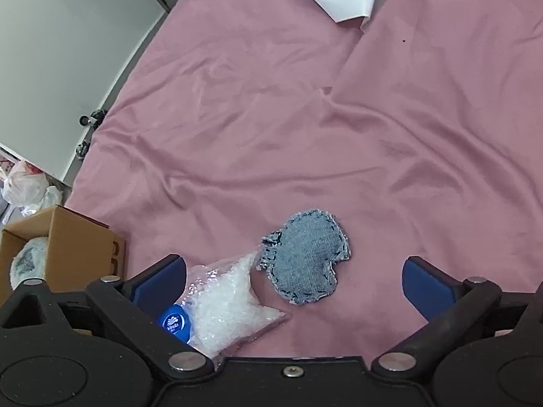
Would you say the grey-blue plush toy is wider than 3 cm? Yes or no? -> yes
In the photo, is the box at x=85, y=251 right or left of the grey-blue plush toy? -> left
